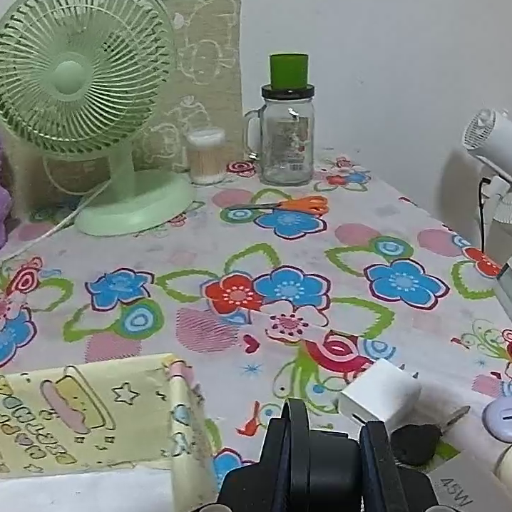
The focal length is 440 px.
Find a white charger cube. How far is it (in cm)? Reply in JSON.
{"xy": [381, 395], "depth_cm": 28.9}
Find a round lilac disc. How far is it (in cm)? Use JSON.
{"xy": [510, 416], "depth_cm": 29.3}
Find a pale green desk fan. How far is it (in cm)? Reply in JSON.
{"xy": [82, 83], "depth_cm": 33.5}
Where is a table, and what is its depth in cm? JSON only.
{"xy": [203, 247], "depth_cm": 47.0}
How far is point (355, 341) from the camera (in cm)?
35.8
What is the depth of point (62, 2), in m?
0.284
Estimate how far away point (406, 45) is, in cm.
67.4
